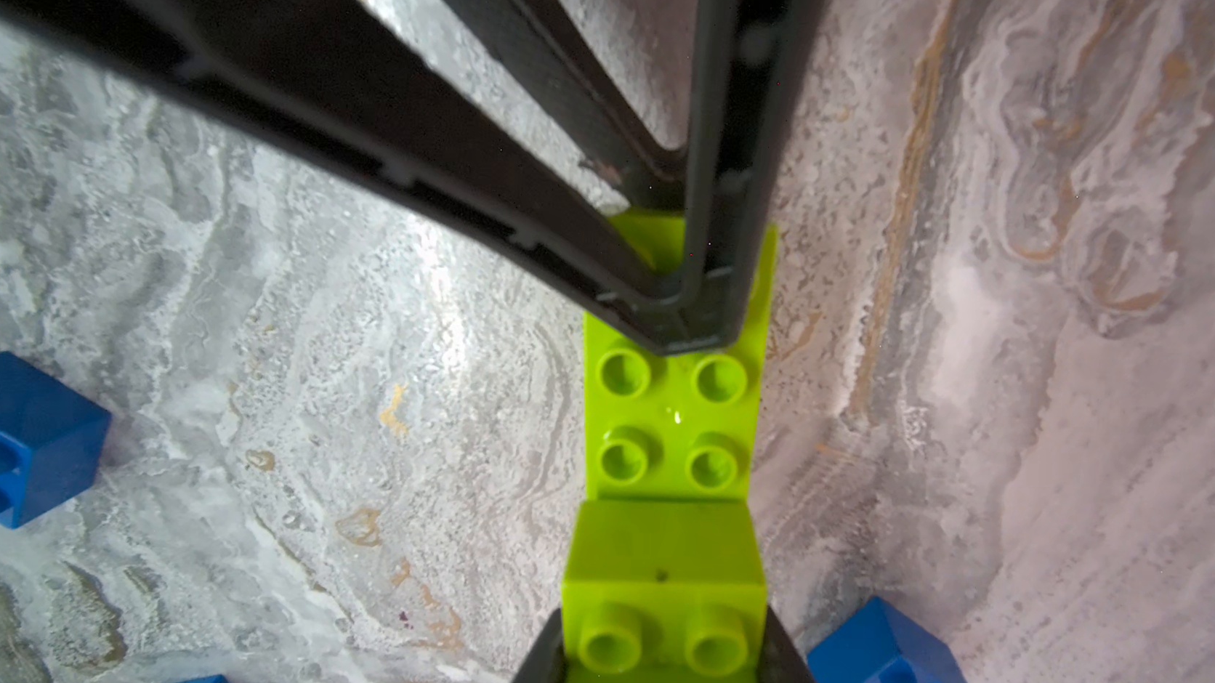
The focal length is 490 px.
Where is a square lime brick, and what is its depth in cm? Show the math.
Pixel: (665, 578)
Endpoints: (563, 587), (766, 589)
Size in the image = √((766 - 563)² + (589 - 587)²) = 203 px
Physical size ≈ 3.2 cm
Distance = focal length × physical size / size in the image = 490 × 3.2 / 203 = 7.7 cm
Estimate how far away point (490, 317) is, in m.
0.127
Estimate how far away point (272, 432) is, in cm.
14.4
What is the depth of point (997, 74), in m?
0.101
